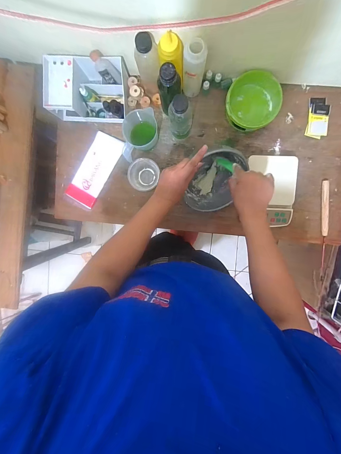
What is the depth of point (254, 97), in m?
0.60
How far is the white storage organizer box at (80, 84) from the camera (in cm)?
64.6
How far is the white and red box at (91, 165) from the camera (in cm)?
70.4
